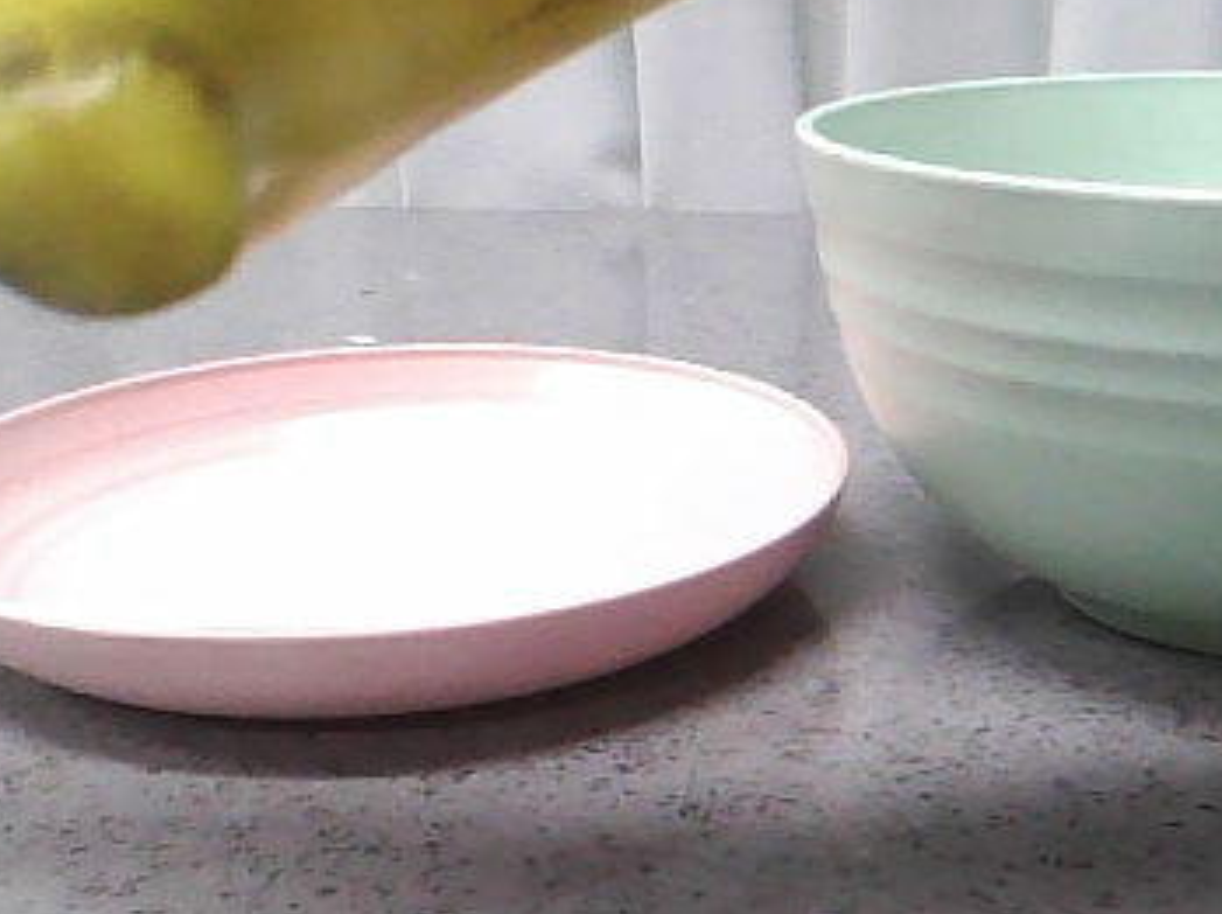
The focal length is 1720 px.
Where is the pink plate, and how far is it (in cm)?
(131, 537), 40.0 cm
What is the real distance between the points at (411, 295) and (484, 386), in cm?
43.7
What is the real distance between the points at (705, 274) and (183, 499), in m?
0.47
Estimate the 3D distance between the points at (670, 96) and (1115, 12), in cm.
21.0
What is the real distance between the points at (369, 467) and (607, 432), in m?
0.06
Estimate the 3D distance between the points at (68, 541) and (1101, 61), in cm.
57.1
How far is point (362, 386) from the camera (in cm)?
45.4
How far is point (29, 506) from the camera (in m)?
0.39
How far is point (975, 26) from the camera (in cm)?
81.1
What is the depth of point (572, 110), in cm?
81.9
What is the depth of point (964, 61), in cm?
81.4
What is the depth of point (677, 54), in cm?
80.2
